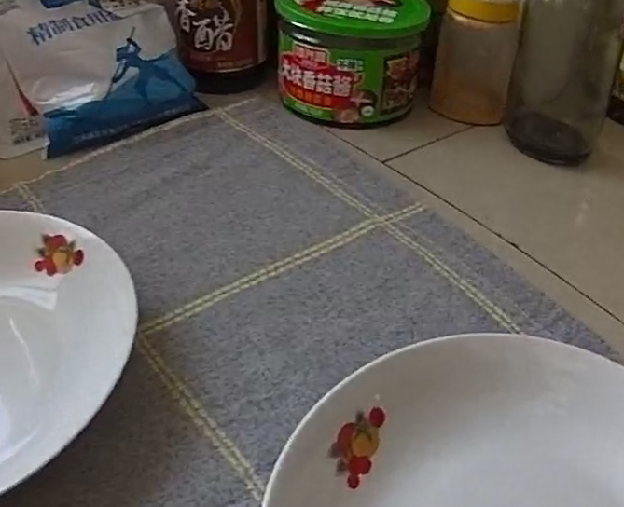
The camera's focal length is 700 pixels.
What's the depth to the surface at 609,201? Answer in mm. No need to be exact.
Depth: 412mm.

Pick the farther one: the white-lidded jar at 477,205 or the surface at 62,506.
I can't see the white-lidded jar here.

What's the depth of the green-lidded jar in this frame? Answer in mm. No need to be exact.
About 425mm.

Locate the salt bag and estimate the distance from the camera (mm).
81,51, 419mm

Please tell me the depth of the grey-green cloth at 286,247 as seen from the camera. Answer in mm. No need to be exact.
Roughly 355mm.

